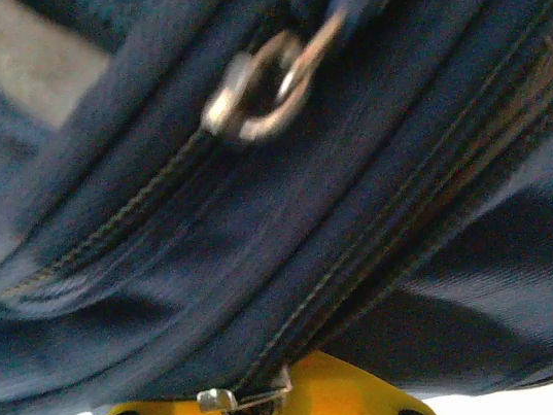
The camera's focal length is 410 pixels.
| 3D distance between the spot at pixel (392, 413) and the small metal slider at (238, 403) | 2.4 centimeters. |
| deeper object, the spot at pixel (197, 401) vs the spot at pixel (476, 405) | The spot at pixel (476, 405). |
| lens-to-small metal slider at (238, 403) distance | 6.6 centimeters. |
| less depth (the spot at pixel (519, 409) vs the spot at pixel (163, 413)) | The spot at pixel (163, 413). |
